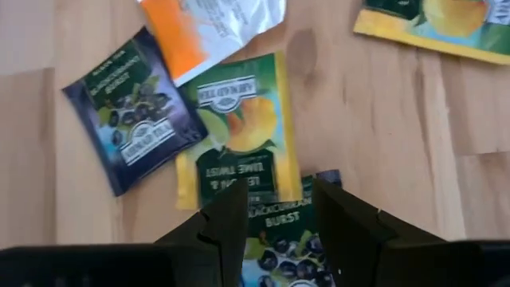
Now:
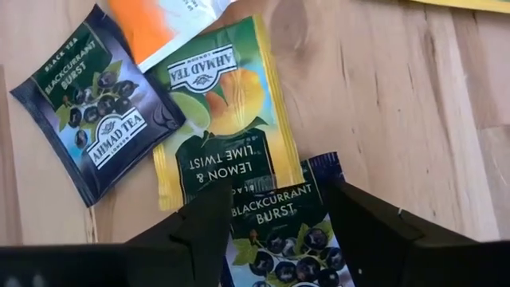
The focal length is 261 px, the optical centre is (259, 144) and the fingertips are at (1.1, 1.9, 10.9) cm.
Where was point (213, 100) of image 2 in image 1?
[233, 120]
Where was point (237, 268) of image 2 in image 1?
[247, 262]
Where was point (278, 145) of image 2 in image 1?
[284, 165]
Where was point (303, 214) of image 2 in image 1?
[307, 222]
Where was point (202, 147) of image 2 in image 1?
[219, 159]
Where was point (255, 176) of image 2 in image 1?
[261, 189]
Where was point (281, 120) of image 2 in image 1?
[289, 145]
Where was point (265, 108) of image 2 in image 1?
[276, 132]
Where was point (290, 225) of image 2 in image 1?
[294, 230]
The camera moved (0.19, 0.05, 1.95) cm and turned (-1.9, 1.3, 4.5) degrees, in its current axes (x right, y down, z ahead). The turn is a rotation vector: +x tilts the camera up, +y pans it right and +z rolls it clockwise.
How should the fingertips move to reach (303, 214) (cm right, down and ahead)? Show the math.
In image 1: (307, 222)
Lens distortion: small
Without the rotation = (307, 222) rotated by (1.9, -1.3, -4.5) degrees = (306, 209)
Disparity in y = 209 - 214 = -5 px, too small to triangulate
Depth ≈ 10.4 cm
Right of the camera = (x - centre x) * depth / focal length = (303 - 259) * 10.4 / 261 = 1.8 cm
Down from the camera = (y - centre y) * depth / focal length = (214 - 144) * 10.4 / 261 = 2.8 cm
From the fingertips = (right, down, depth) - fingertips = (1.8, 2.8, 10.4) - (1.1, 1.9, 10.9) = (0.7, 0.9, -0.5) cm
Between the fingers? yes
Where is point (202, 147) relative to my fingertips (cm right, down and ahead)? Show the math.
In image 1: (219, 159)
Lens distortion: small, but the point shifts too little to triangulate reliably
Depth ≈ 11.2 cm
Right of the camera = (x - centre x) * depth / focal length = (202 - 259) * 11.2 / 261 = -2.4 cm
Down from the camera = (y - centre y) * depth / focal length = (147 - 144) * 11.2 / 261 = 0.1 cm
From the fingertips = (right, down, depth) - fingertips = (-2.4, 0.1, 11.2) - (1.1, 1.9, 10.9) = (-3.5, -1.8, 0.3) cm
Between the fingers? maybe
